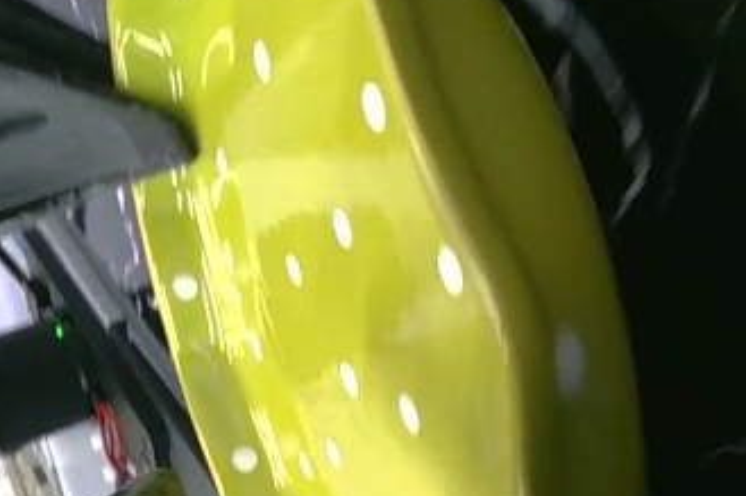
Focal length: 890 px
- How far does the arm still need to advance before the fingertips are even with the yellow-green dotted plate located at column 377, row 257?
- Still 3.4 cm.
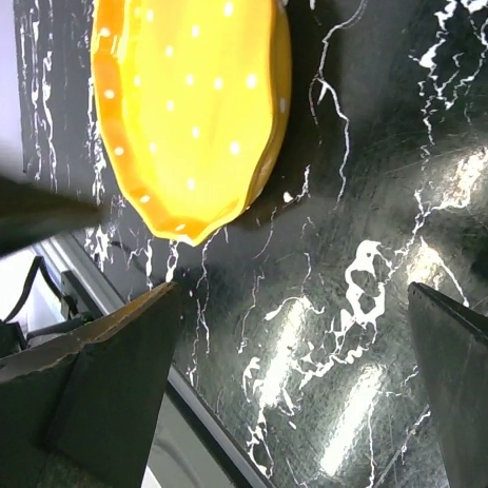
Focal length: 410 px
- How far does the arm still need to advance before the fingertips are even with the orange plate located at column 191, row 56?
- Still 15.5 cm.
